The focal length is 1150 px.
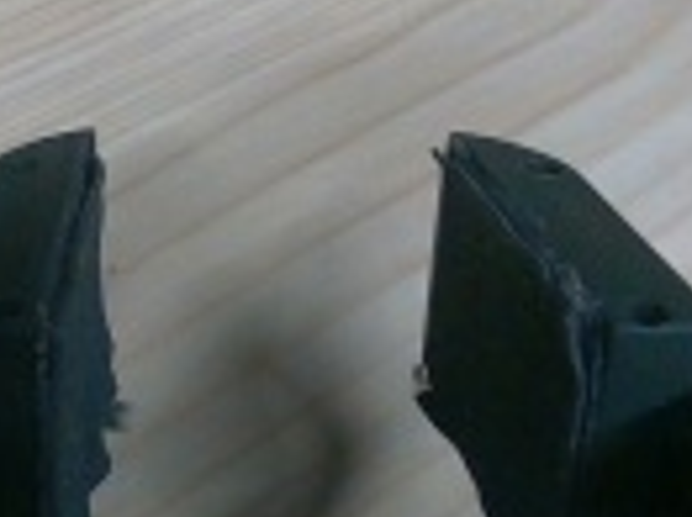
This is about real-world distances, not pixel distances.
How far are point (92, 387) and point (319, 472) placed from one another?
0.039m

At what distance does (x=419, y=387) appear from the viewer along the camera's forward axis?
12.4cm

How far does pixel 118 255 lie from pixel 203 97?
2.3 cm

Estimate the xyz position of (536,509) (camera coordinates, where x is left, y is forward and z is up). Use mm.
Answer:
(-13, 84, -17)

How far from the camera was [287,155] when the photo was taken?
13.6 centimetres

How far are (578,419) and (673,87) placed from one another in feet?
0.271

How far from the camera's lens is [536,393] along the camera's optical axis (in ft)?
0.272

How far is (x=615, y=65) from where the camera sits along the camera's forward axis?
0.491 ft

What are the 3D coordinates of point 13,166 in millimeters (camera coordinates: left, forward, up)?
(27, 89, 7)

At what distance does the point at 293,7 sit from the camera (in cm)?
14.6

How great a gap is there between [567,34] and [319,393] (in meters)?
0.059

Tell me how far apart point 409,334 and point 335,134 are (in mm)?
26

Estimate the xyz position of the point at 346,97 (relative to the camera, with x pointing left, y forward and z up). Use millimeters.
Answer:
(0, 141, 20)

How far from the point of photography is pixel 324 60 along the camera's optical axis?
14.3cm

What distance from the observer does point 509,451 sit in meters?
0.087

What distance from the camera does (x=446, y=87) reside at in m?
0.144

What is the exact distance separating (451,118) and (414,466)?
0.044m

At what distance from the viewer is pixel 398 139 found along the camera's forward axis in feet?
0.459
